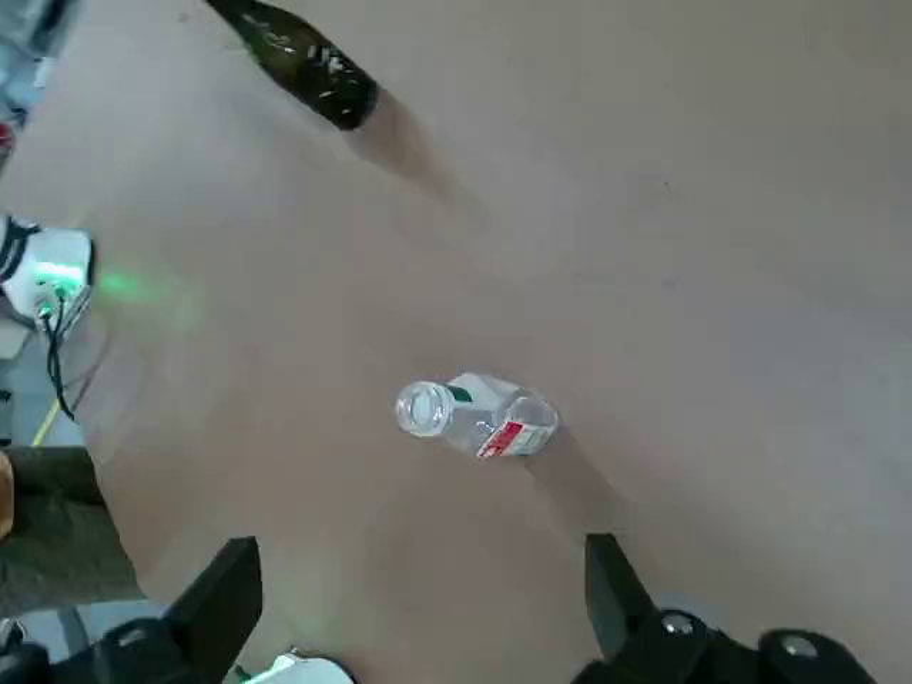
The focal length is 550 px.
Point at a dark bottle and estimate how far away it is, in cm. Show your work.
Location: (289, 49)
Edges: (272, 76), (313, 27)
Size in pixels = √((313 − 272)² + (76 − 27)²) = 64 px
Real size ≈ 7.9 cm
Distance from the camera = focal length × real size ÷ size in pixels = 550 × 7.9 ÷ 64 = 67.9 cm
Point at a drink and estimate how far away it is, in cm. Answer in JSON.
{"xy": [486, 416], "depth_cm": 42.4}
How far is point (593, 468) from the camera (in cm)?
52.9
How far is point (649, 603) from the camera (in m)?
0.107
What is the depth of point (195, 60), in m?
1.069
